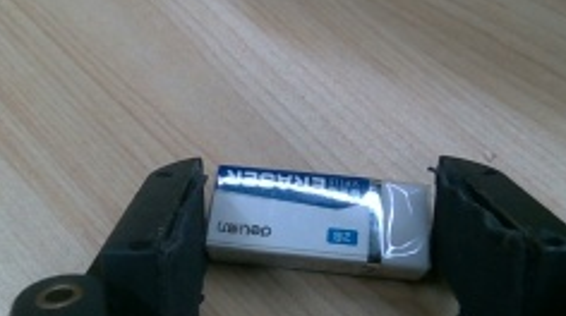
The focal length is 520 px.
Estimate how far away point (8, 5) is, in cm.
13.7
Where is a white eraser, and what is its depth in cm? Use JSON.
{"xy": [308, 221], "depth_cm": 10.2}
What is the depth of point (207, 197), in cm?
11.3
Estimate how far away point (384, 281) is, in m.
0.11
